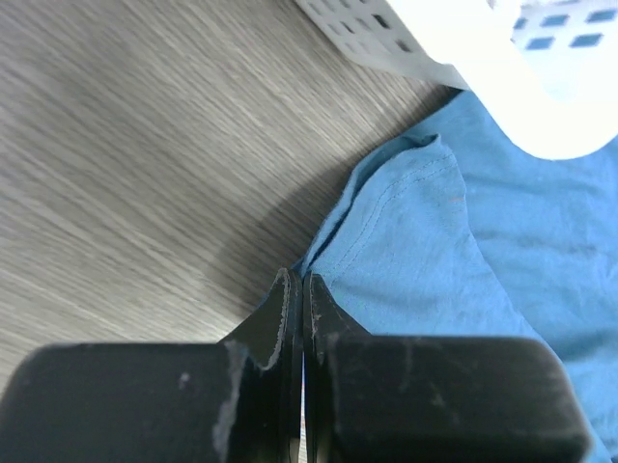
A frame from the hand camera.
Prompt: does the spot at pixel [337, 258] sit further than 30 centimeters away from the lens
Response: no

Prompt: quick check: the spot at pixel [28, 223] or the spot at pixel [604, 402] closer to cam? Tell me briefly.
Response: Should be the spot at pixel [28, 223].

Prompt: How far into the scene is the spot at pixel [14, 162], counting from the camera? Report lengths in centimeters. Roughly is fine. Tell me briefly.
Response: Somewhere near 13 centimeters.

